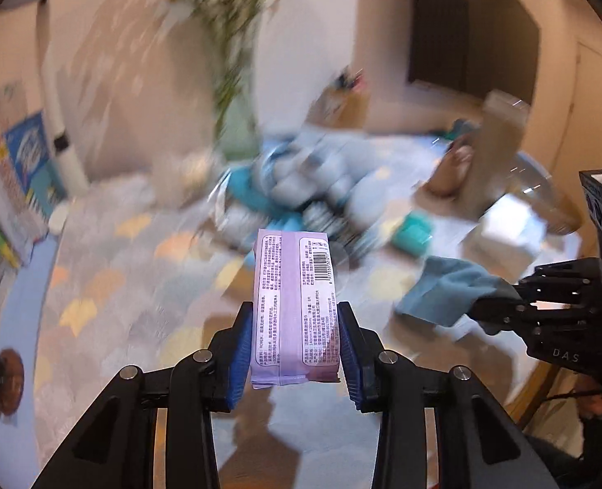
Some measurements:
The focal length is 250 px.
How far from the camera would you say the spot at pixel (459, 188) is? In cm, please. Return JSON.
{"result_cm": 34.6}
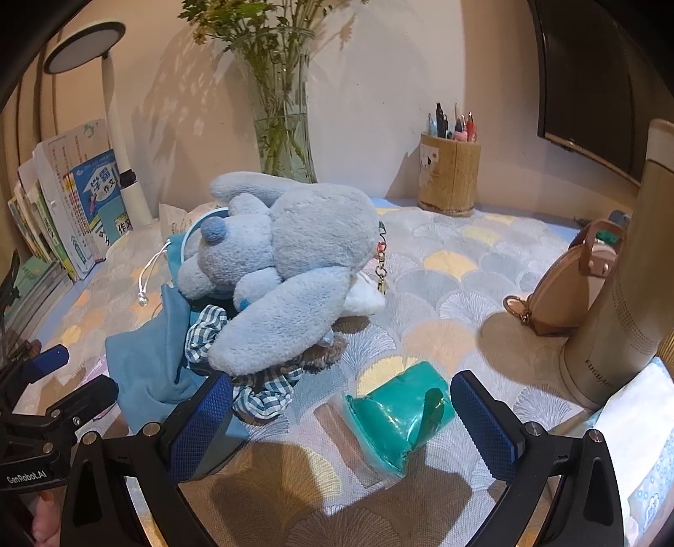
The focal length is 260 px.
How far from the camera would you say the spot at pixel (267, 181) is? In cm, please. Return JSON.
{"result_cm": 16.7}
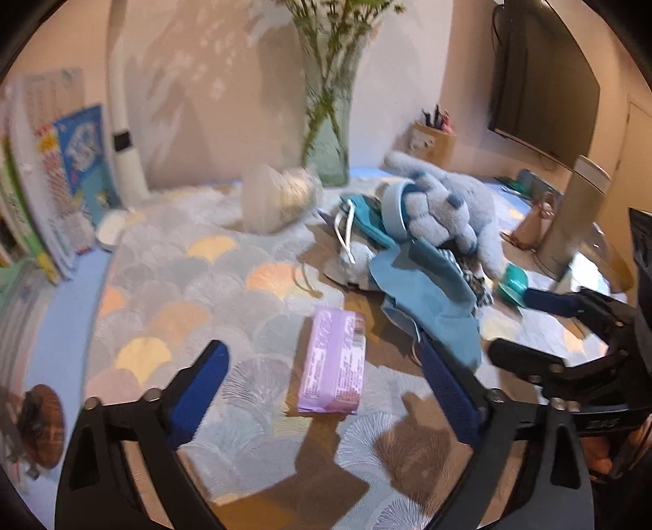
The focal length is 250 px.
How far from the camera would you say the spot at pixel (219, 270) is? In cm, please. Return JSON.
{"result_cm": 23.6}
